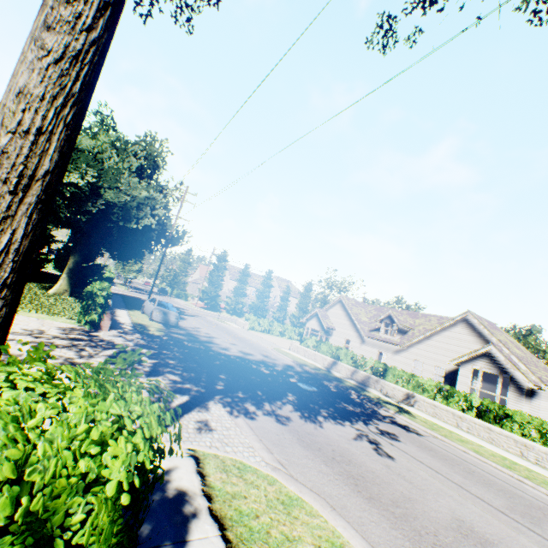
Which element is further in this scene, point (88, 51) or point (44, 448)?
point (88, 51)

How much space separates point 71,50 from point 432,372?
29.6m

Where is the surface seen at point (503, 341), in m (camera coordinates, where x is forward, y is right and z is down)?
(21.66, 18.10, 5.31)

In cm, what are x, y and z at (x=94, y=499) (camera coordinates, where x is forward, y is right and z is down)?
(136, -89, 112)

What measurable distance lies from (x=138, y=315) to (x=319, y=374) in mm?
13767

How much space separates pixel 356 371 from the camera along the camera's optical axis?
1947 cm

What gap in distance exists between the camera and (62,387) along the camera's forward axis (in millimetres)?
2074

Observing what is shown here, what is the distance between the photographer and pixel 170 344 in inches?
554

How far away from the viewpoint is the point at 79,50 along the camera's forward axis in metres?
2.26

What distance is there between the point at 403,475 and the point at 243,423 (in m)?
4.27

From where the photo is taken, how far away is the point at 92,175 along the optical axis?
16891mm

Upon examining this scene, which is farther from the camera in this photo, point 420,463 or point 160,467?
point 420,463

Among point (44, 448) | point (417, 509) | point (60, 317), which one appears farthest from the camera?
point (60, 317)

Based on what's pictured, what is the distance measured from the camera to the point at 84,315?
12500mm

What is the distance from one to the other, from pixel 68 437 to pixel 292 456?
592 centimetres

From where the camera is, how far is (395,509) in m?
5.40

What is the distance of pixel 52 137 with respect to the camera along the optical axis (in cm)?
223

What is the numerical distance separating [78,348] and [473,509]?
1224 centimetres

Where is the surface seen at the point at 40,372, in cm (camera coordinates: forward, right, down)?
(204, -174, 74)

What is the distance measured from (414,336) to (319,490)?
88.0 feet

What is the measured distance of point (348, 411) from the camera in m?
11.3

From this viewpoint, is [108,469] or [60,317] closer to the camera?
[108,469]

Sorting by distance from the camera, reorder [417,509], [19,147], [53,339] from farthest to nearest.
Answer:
1. [53,339]
2. [417,509]
3. [19,147]
